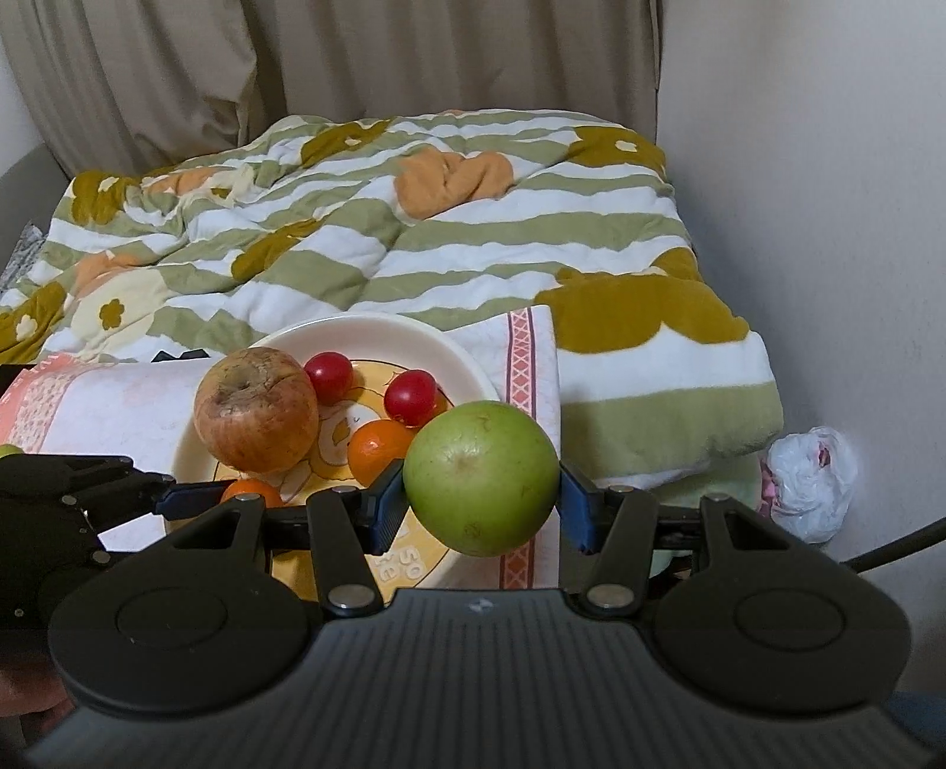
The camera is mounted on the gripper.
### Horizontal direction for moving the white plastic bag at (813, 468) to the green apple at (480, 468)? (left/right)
left

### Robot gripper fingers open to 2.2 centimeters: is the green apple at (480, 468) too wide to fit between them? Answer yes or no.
Yes

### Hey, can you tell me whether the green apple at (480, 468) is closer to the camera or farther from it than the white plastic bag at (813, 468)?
closer

